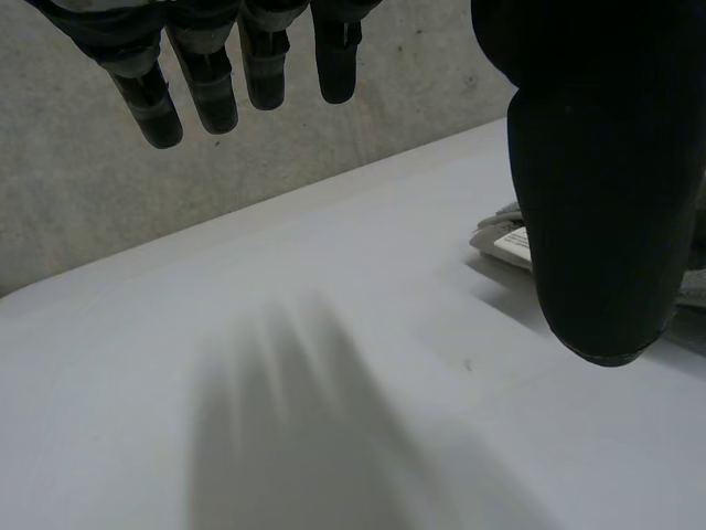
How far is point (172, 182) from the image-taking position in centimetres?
61.6

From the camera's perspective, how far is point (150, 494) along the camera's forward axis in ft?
0.766

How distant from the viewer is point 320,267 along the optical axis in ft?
1.418

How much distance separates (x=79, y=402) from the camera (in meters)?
0.318

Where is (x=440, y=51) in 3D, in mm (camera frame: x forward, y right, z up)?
(683, 137, 345)

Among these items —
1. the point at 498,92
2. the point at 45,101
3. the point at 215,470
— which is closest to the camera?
the point at 215,470

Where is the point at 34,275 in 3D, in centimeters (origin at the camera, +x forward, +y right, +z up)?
(59.5, -44.3, -0.9)

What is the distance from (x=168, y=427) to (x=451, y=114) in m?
0.640

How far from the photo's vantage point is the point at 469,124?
738 mm

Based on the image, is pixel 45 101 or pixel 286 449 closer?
pixel 286 449

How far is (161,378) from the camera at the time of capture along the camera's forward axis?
1.069 ft

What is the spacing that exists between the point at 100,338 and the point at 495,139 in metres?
0.585

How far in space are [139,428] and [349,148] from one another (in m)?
0.517

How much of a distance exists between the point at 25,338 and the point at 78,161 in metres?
0.256

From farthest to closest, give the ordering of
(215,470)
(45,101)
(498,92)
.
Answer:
(498,92) > (45,101) > (215,470)

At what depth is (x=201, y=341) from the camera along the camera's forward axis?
359mm

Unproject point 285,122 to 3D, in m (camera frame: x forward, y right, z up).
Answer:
(0.639, -0.102, 0.217)

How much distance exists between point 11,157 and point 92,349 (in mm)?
335

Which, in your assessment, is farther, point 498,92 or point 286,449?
point 498,92

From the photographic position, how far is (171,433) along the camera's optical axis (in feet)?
0.892

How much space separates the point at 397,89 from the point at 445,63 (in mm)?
92

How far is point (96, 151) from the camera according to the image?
0.573 m

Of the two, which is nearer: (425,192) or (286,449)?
(286,449)
